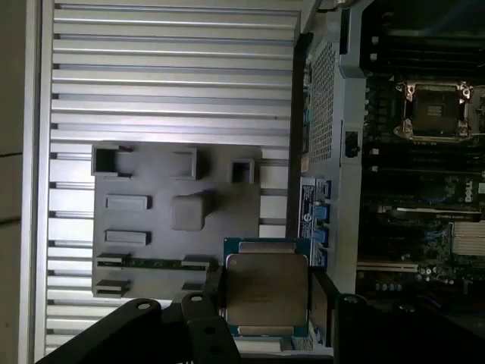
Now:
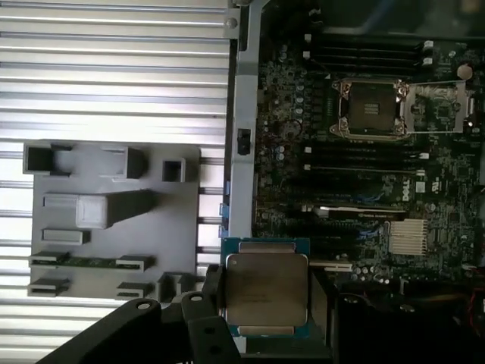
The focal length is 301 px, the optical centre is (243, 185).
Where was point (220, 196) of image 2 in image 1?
[282, 197]
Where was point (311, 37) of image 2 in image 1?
[378, 39]
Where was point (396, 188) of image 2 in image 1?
[459, 189]
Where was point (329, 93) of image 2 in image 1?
[393, 95]
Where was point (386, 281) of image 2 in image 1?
[451, 282]
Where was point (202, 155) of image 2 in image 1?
[263, 156]
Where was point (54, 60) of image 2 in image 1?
[115, 61]
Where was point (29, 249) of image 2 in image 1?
[90, 250]
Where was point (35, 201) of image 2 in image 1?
[96, 202]
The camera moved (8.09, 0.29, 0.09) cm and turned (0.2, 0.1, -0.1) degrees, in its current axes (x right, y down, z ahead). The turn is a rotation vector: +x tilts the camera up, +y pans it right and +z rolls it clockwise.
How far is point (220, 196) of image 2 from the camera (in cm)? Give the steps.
In image 1: (282, 197)
Lens distortion: small
Corrected for the turn = (282, 197) rotated by (-0.2, -0.1, 0.1) degrees = (281, 198)
Parallax in x = 281 - 220 = 61 px
Pixels from centre = 281 - 243 = 38 px
Depth = (focal length × move right - pixels from centre × move ahead) / parallax = (301 × 8.09 - 38 × 0.09) / 61 = (2435.09 - 3.42) / 61 = 2431.67 / 61 = 39.9 cm
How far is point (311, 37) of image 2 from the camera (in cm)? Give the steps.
In image 1: (378, 39)
Lens distortion: small
Corrected for the turn = (378, 39) rotated by (-0.2, -0.1, 0.1) degrees = (377, 41)
Parallax in x = 377 - 311 = 66 px
Pixels from centre = 377 - 243 = 134 px
Depth = (focal length × move right - pixels from centre × move ahead) / parallax = (301 × 8.09 - 134 × 0.09) / 66 = (2435.09 - 12.06) / 66 = 2423.03 / 66 = 36.7 cm
